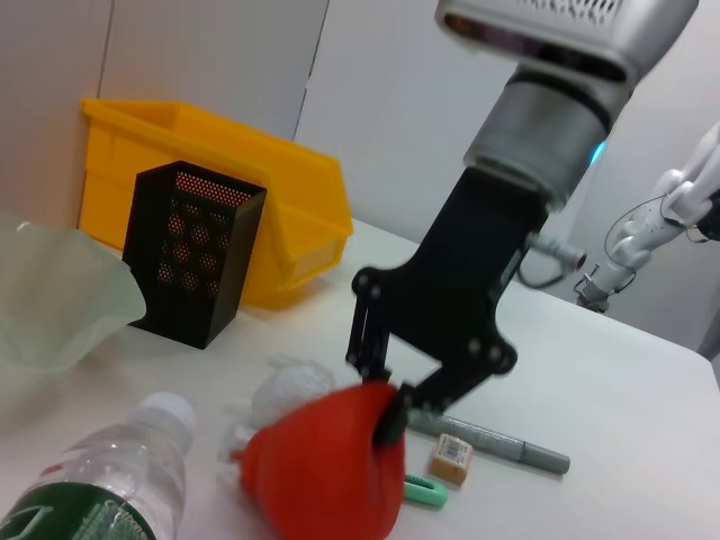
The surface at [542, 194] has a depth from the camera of 12.5 inches.
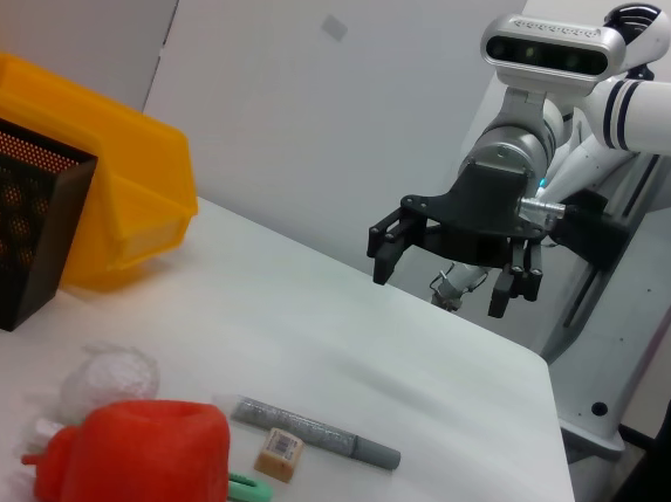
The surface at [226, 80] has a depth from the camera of 36.1 inches.
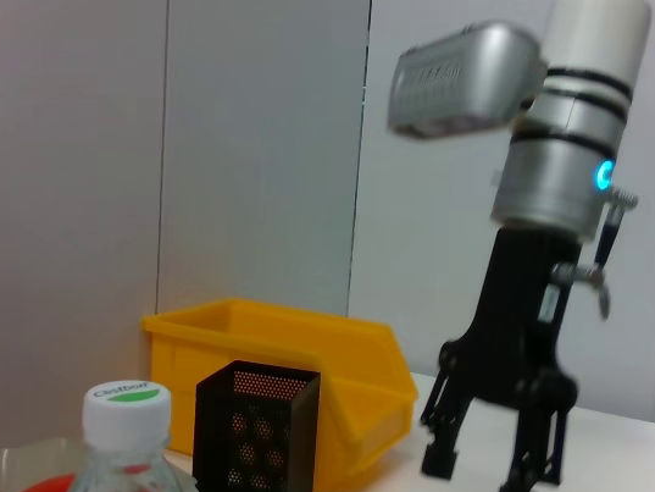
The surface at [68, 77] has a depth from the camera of 21.8 inches.
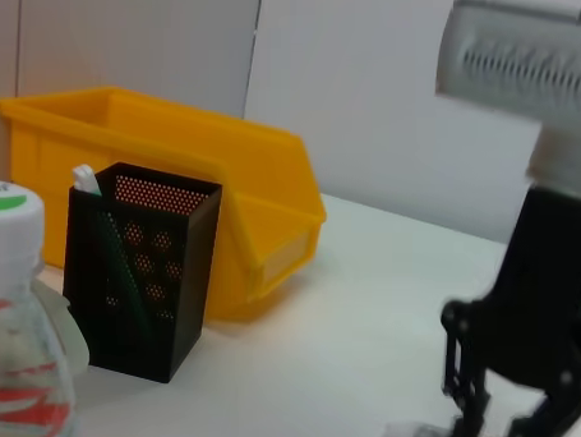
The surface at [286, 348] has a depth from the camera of 21.2 inches.
